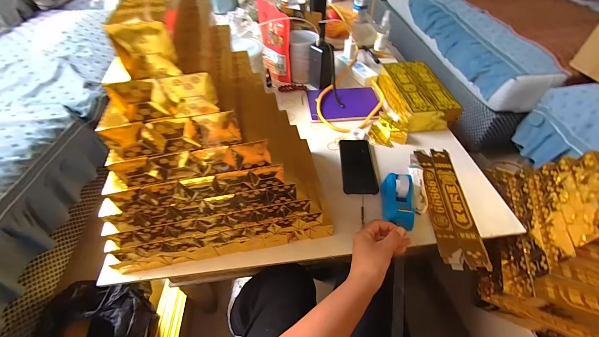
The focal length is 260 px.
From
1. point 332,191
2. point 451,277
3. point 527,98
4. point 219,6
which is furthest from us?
point 219,6

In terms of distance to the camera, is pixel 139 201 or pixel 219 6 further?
pixel 219 6

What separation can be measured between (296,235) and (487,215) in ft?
1.30

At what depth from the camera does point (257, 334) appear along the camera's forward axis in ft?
1.54

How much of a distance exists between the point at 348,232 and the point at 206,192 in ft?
0.94

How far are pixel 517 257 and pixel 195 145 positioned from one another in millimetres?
634

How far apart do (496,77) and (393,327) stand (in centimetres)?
118.7

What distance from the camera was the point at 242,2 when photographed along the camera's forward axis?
4.389ft

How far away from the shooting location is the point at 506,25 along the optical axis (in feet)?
4.33

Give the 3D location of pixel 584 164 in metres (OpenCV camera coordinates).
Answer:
(0.479, -0.007, 0.441)

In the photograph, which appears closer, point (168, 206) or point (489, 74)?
point (168, 206)

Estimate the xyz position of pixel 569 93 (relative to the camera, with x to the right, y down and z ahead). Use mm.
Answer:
(1020, -285, 989)

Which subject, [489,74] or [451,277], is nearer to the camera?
[451,277]

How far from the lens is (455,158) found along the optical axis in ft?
2.10

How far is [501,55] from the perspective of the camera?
1.14 meters

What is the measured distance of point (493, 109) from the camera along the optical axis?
112.6 centimetres

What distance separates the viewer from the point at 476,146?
1.31 metres

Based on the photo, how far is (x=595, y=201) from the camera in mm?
404

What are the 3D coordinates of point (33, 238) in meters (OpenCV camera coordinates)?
(-0.814, 0.214, 0.802)

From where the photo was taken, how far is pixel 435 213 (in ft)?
1.77

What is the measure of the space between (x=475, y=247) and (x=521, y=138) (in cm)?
101.2

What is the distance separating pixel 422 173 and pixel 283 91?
48.8 cm

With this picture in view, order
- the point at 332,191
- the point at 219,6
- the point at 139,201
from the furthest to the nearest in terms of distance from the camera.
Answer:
the point at 219,6, the point at 332,191, the point at 139,201
